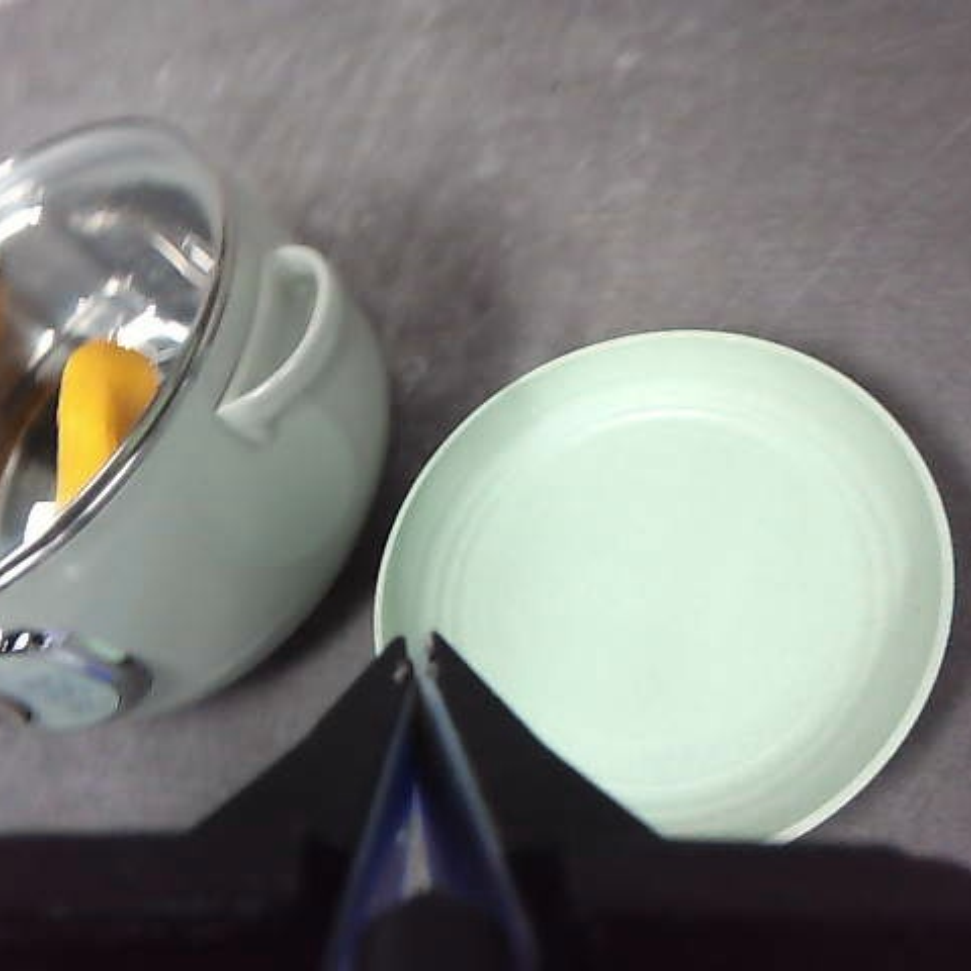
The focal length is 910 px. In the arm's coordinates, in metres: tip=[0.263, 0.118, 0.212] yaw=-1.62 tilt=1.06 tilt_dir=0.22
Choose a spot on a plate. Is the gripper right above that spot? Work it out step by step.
Plate: at (678, 541)
Where the gripper would land: (688, 917)
Gap right in the picture ≈ 0.020 m
Gap up in the picture ≈ 0.124 m
Picture right, in the arm's axes = (cos(yaw), sin(yaw)) = (cos(-1.62), sin(-1.62)) = (-0.049, -0.999)
Picture up, in the arm's axes = (-sin(yaw), cos(yaw)) = (0.999, -0.049)
Move = gap right × picture right + gap up × picture up = 0.020 × (-0.049, -0.999) + 0.124 × (0.999, -0.049) = (0.123, -0.026) m
Target = tip + move = (0.263, 0.118) + (0.123, -0.026) = (0.386, 0.092) m
Distance to move = √(0.123² + (-0.026)²) = 0.126 m
Lined up (within 0.02 m)? 0.126 ≥ 0.02, so no
